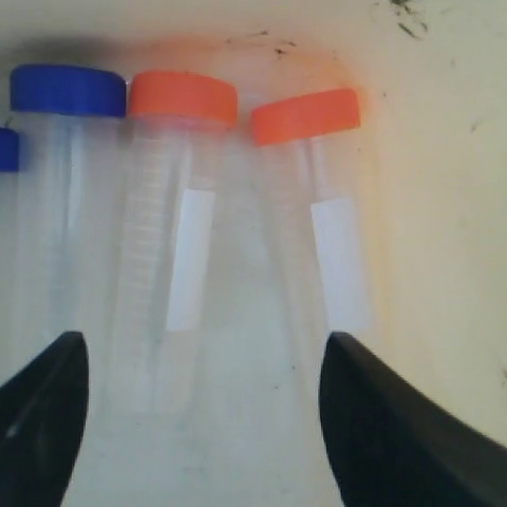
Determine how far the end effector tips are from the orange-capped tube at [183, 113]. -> 7.9 cm
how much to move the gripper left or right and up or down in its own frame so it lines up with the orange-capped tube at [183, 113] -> 0.7 cm left, 5.0 cm up
